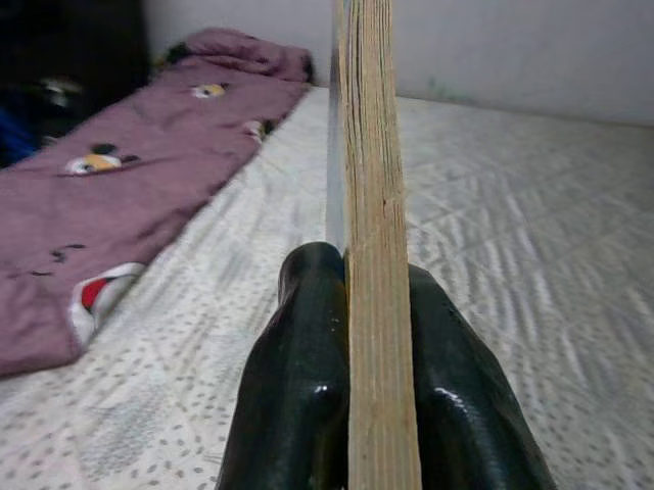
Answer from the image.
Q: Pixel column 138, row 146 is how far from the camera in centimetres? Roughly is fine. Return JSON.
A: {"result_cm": 91}
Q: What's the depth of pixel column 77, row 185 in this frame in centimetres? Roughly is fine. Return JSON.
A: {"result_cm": 77}
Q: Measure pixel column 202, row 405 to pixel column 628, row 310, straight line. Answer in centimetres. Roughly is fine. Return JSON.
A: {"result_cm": 61}
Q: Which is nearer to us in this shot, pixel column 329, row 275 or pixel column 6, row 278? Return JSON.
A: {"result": "pixel column 329, row 275"}
